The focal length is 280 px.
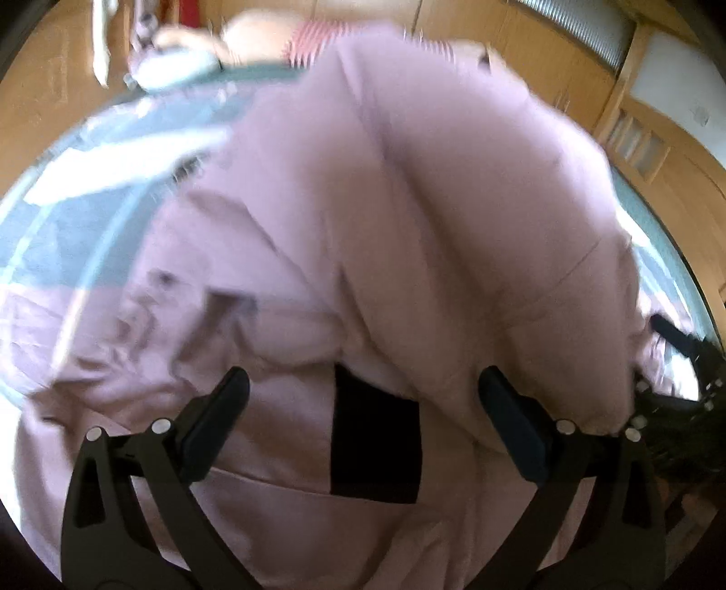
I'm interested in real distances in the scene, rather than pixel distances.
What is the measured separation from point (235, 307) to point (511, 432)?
13.3 centimetres

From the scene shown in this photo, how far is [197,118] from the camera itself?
333mm

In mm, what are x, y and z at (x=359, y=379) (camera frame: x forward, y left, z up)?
(126, 2, -43)

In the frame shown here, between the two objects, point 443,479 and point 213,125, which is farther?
point 213,125

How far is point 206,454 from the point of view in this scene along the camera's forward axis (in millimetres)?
66

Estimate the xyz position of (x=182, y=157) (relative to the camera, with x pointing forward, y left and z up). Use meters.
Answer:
(0.259, 0.218, 0.158)

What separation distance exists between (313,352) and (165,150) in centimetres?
34.9

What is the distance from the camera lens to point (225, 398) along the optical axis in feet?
0.274

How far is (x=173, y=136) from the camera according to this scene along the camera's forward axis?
292 mm

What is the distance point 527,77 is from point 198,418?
1389 mm

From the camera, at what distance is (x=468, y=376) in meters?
0.107

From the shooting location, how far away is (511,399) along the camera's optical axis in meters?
0.080

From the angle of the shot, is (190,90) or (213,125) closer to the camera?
(213,125)

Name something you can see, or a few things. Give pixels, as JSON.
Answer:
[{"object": "large pink garment", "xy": [409, 218]}]

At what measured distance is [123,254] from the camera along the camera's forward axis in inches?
6.66

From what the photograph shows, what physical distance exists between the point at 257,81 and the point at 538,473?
0.766 meters

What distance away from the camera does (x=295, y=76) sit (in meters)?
0.549

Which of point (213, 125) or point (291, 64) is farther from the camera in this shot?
point (291, 64)
